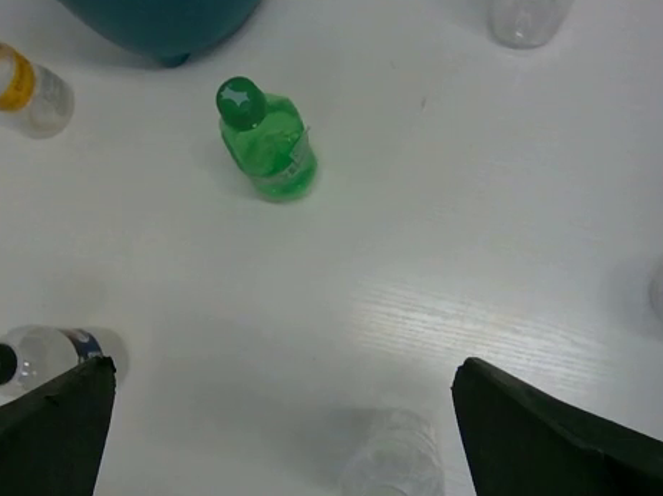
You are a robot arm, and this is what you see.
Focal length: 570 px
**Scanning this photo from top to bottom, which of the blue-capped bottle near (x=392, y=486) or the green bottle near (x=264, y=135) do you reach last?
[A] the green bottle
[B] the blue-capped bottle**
B

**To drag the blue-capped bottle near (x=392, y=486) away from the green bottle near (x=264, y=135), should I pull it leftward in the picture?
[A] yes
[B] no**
B

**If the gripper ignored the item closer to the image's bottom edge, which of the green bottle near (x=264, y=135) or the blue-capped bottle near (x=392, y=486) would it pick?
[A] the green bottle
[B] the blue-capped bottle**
A

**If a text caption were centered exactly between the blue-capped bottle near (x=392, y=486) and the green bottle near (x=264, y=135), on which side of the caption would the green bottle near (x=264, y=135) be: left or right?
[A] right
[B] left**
B

